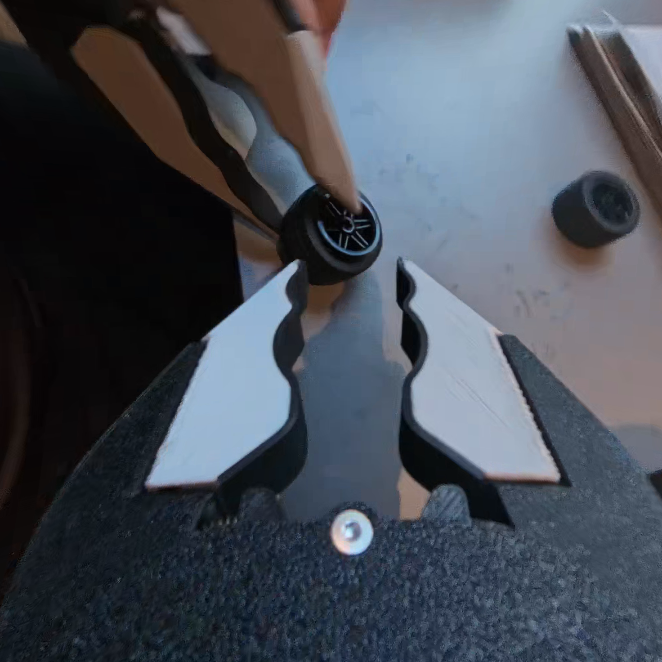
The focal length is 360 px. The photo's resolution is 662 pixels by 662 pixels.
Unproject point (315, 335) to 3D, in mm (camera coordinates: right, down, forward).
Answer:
(-6, 1, 171)

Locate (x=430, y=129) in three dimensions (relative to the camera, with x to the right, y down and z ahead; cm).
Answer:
(6.2, -12.4, 20.8)

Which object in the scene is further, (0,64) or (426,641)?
(0,64)

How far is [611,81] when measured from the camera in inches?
9.17

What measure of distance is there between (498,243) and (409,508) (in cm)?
14.8

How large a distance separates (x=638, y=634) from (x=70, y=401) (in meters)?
0.269

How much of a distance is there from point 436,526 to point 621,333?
0.223m

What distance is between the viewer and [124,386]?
0.242m

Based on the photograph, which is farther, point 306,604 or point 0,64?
point 0,64

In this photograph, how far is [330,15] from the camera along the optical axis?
5.03 inches

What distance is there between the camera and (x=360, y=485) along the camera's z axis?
163mm

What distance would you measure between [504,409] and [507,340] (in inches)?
0.97

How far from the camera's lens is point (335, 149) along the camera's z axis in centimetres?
13.0

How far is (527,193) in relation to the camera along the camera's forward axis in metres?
0.213

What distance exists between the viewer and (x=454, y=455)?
0.067m

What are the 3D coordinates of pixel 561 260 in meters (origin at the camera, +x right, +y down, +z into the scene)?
(0.142, -0.044, 0.209)

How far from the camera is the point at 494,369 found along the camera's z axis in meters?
0.083

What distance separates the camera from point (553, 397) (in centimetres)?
7.7

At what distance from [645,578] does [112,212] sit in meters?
0.324
